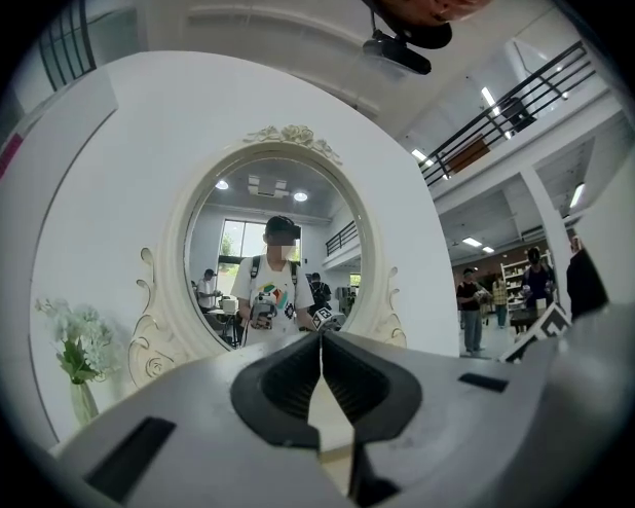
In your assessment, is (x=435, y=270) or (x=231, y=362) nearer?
(x=231, y=362)

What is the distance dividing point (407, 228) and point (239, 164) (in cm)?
61.6

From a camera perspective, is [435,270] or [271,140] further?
[435,270]

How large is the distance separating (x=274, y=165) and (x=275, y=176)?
4.4 cm

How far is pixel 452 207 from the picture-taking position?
2010mm

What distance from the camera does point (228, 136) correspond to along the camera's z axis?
13.63 inches

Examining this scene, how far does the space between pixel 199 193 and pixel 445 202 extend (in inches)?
122.84

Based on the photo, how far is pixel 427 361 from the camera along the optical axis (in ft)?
0.178

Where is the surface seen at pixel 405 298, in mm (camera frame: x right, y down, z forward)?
(268, 137, 425)

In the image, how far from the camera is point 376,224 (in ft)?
1.455

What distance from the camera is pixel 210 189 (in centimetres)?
32.4

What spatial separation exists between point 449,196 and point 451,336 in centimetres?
257.1

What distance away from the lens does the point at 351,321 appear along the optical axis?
14.02 inches

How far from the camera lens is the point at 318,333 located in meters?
0.102

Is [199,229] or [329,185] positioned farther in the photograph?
[329,185]

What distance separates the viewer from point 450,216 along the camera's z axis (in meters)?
2.268

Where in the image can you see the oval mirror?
(279, 247)

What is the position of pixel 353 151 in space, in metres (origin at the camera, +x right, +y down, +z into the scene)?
(0.150, -0.421, 0.559)
